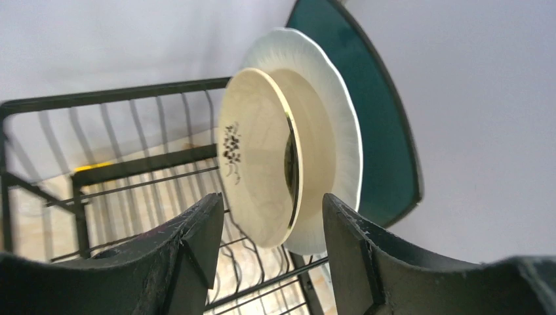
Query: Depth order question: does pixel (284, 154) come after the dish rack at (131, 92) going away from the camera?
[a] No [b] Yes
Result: [a] No
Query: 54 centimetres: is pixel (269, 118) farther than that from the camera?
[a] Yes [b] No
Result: [b] No
